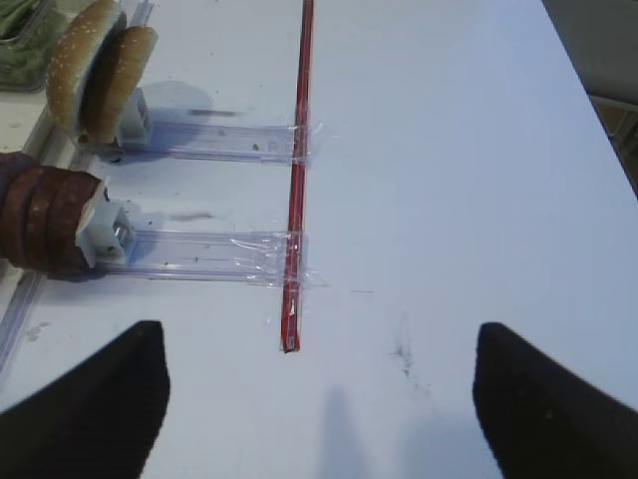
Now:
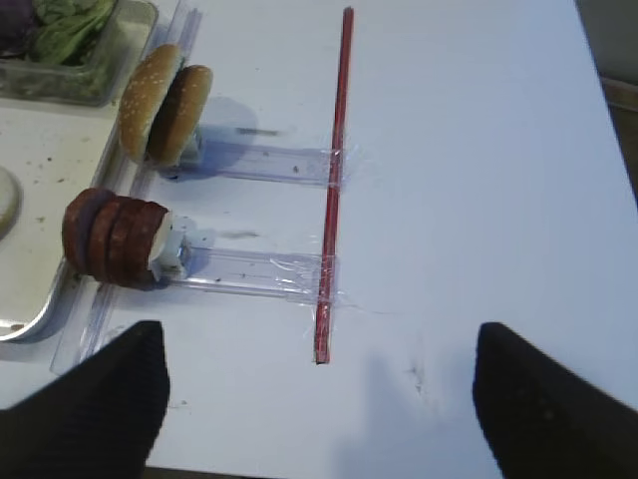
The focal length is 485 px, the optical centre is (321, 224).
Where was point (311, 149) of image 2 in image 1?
[272, 126]
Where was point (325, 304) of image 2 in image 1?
[292, 285]
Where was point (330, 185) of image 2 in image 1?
[294, 160]
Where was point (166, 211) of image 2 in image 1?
[100, 181]
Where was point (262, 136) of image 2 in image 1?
[218, 116]
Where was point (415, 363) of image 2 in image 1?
[400, 344]
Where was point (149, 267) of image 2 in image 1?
[77, 243]
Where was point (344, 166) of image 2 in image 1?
[309, 141]
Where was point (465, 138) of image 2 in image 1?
[437, 112]
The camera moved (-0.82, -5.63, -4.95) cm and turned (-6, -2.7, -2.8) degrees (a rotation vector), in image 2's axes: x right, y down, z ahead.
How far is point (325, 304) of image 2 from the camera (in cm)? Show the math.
In image 1: (292, 285)
Lens distortion: small
Without the rotation = (292, 285) rotated by (6, 2.7, 2.8) degrees = (313, 233)
Disparity in y = 233 - 304 = -71 px
Pixels from centre = 233 - 224 = 9 px
Depth = (focal length * move down - pixels from centre * move ahead) / disparity = (485 * (-5.63) - 9 * (-4.95)) / (-71) = (-2730.55 - (-44.55)) / (-71) = -2686 / (-71) = 37.8 cm
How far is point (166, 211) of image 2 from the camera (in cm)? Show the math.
In image 1: (100, 181)
Lens distortion: small
Without the rotation = (100, 181) rotated by (6, 2.7, 2.8) degrees = (127, 120)
Disparity in y = 120 - 211 = -91 px
Pixels from centre = 120 - 224 = -104 px
Depth = (focal length * move down - pixels from centre * move ahead) / disparity = (485 * (-5.63) - (-104) * (-4.95)) / (-91) = (-2730.55 - 514.8) / (-91) = -3245.35 / (-91) = 35.7 cm
